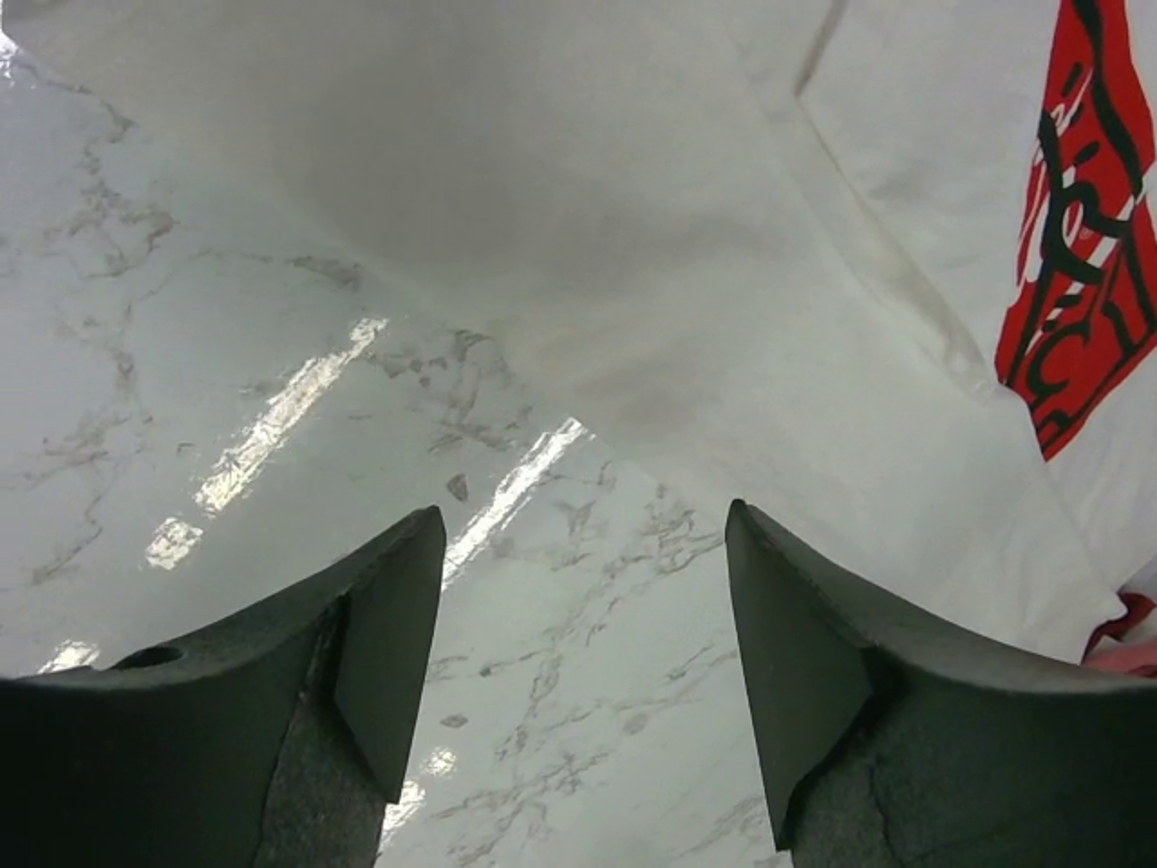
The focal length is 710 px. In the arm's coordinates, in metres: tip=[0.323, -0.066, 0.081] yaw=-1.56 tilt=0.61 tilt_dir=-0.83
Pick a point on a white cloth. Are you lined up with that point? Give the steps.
White cloth: at (705, 225)
Where the gripper would land if it went straight down: (470, 400)
Offset right in the image ~ 0.077 m
Offset up in the image ~ 0.043 m
Image right, in the arm's axes = (cos(yaw), sin(yaw)) = (cos(-1.56), sin(-1.56)) = (0.011, -1.000)
Image up, in the arm's axes = (-sin(yaw), cos(yaw)) = (1.000, 0.011)
Move = offset right * image right + offset up * image up = 0.077 * (0.011, -1.000) + 0.043 * (1.000, 0.011) = (0.044, -0.077) m
Target = tip + move = (0.323, -0.066) + (0.044, -0.077) = (0.367, -0.143) m
Distance to move = sqrt(0.044**2 + (-0.077)**2) = 0.089 m
Lined up (within 0.02 m)? 0.089 >= 0.02, so no
